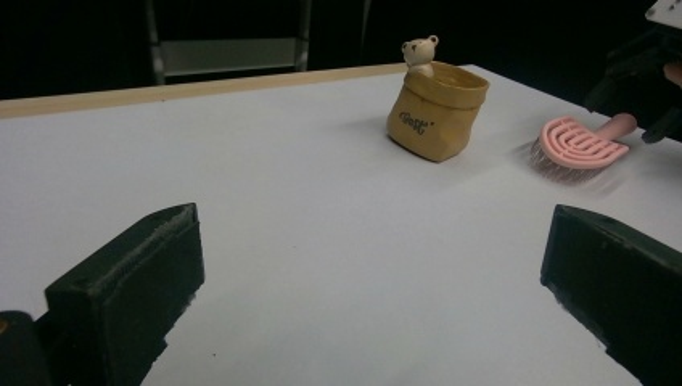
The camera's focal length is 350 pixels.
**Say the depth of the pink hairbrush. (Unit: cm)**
about 35.1 cm

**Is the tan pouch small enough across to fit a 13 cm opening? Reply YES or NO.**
YES

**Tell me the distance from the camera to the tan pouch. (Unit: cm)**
about 31.4 cm

